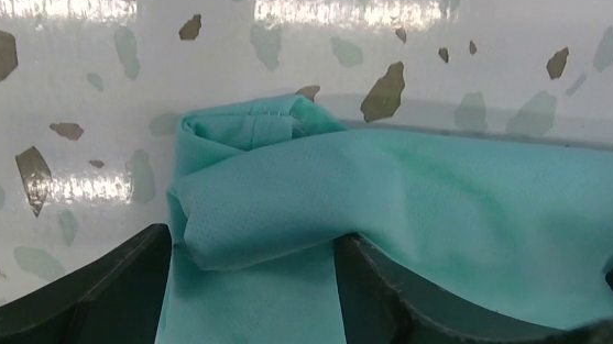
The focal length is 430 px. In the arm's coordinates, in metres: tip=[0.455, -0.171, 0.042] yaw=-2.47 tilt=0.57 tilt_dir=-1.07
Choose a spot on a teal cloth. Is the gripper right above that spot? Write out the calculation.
Teal cloth: pixel (507, 224)
Where the gripper would land: (250, 233)
Gap right in the picture ≈ 0.103 m
Gap up in the picture ≈ -0.005 m, ignoring height (the point only appears above the landing spot because of the viewpoint)
Picture right, in the arm's axes = (cos(yaw), sin(yaw)) = (cos(-2.47), sin(-2.47)) = (-0.783, -0.622)
Picture up, in the arm's axes = (-sin(yaw), cos(yaw)) = (0.622, -0.783)
Move = gap right × picture right + gap up × picture up = 0.103 × (-0.783, -0.622) + (-0.005) × (0.622, -0.783) = (-0.084, -0.060) m
Goal = tip + move = (0.455, -0.171) + (-0.084, -0.060) = (0.371, -0.231) m
Distance to move = √((-0.084)² + (-0.060)²) = 0.103 m
Lined up (within 0.02 m)? 0.103 ≥ 0.02, so no
